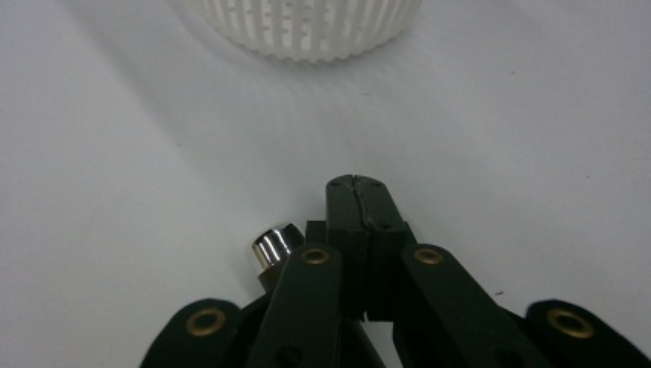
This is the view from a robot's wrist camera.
Operator: Depth of point (585,278) from the viewer? Tell me briefly.
Robot: The depth of point (585,278) is 11.7 cm.
Operator: Depth of point (266,106) from the viewer? Tell me briefly.
Robot: The depth of point (266,106) is 13.3 cm.
Operator: Depth of point (198,34) from the viewer? Tell me briefly.
Robot: The depth of point (198,34) is 14.4 cm.
Operator: Depth of point (513,209) from the viewer? Tell me briefly.
Robot: The depth of point (513,209) is 12.5 cm.
Operator: Depth of point (366,161) from the viewer? Tell me briefly.
Robot: The depth of point (366,161) is 12.8 cm.
Operator: Depth of point (372,281) from the viewer? Tell me briefly.
Robot: The depth of point (372,281) is 7.5 cm.
Operator: I want to know how far point (260,187) is from point (372,281). Tell me briefly.
Robot: In the real scene, point (260,187) and point (372,281) are separated by 6.0 cm, point to point.
Operator: What's the depth to point (260,187)? Tell me briefly.
Robot: Point (260,187) is at a depth of 12.0 cm.
